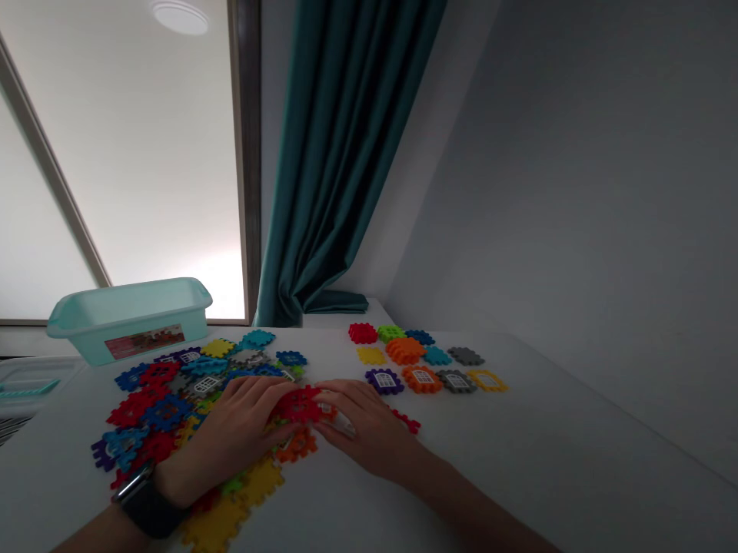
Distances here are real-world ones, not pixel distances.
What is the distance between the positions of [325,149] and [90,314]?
32.10 inches

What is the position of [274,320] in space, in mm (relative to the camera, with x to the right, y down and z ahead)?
(-461, 294, 1116)

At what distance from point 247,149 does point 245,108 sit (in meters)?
0.14

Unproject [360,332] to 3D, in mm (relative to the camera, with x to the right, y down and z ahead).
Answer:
(-21, 165, 549)

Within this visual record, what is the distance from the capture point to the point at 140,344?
340 millimetres

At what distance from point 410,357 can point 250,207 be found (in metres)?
0.88

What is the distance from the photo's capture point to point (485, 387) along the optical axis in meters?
0.51

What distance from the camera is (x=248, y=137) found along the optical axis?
744mm

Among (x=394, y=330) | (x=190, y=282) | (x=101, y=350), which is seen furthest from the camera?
(x=394, y=330)

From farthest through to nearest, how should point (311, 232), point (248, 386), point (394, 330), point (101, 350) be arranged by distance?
point (311, 232)
point (394, 330)
point (101, 350)
point (248, 386)

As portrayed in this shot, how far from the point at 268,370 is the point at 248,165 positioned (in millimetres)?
907

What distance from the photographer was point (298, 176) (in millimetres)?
737

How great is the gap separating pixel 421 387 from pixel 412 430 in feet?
0.28

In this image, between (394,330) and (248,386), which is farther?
(394,330)

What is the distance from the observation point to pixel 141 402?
0.27m

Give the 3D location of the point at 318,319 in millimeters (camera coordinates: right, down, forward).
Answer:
(-216, 248, 1034)

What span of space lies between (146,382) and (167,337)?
106 mm

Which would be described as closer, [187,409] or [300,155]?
[187,409]

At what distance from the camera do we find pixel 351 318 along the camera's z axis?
3.540 ft

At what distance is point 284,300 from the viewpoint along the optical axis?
1082 mm

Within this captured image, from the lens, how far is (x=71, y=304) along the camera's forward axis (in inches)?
11.38

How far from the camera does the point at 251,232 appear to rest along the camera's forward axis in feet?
3.11

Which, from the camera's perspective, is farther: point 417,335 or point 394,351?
point 417,335
